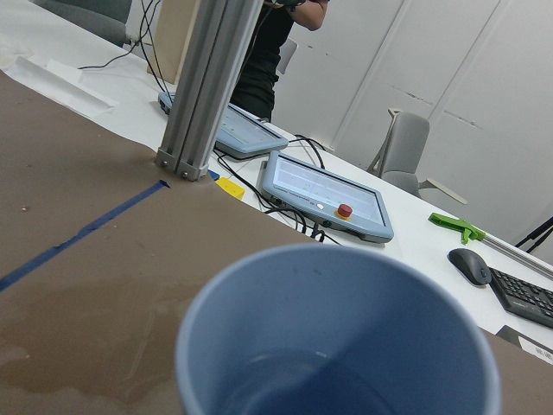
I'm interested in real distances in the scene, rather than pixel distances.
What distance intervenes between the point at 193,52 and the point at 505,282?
0.821 m

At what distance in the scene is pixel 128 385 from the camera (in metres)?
0.291

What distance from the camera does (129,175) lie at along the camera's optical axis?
0.512 meters

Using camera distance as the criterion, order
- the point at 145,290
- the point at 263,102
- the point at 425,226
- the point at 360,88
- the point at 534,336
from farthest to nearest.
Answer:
the point at 360,88 → the point at 263,102 → the point at 425,226 → the point at 534,336 → the point at 145,290

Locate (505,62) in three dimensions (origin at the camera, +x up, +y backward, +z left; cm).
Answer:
(73.8, -204.8, -117.4)

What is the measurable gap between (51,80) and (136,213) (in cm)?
61.1

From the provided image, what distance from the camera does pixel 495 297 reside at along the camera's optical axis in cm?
85.2

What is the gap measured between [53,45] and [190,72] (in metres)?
0.824

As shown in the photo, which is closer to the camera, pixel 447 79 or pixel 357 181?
pixel 357 181

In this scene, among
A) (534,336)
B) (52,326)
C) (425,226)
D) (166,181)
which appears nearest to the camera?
(52,326)

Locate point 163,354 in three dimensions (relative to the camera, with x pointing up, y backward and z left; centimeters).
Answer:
(-12.0, -32.2, 9.2)

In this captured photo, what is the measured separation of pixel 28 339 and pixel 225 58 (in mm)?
347

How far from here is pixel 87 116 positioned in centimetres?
82.6

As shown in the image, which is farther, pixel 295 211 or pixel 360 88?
pixel 360 88

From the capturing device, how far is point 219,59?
1.550 ft

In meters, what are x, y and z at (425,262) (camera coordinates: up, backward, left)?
(-0.121, -0.862, -0.319)

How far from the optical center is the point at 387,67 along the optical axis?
2.213 metres

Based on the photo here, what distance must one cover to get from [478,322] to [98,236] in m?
0.683

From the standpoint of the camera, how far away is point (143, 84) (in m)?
1.097

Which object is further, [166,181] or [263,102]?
[263,102]

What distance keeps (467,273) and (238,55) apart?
701 millimetres

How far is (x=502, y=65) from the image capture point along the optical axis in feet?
6.746

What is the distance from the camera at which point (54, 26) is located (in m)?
1.212
